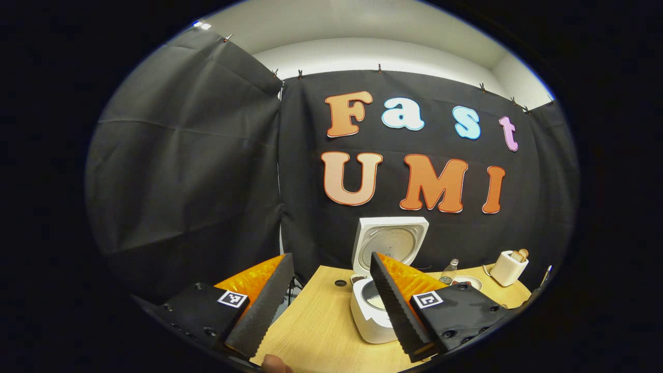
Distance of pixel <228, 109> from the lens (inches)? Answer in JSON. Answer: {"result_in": 23.0}
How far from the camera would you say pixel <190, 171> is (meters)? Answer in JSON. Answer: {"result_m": 0.441}
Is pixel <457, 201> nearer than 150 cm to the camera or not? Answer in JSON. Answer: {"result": true}
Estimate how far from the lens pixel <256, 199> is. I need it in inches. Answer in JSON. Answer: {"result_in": 32.0}
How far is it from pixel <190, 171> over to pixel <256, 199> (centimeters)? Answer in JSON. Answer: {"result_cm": 41.4}
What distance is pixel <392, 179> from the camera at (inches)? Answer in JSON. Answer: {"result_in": 31.5}
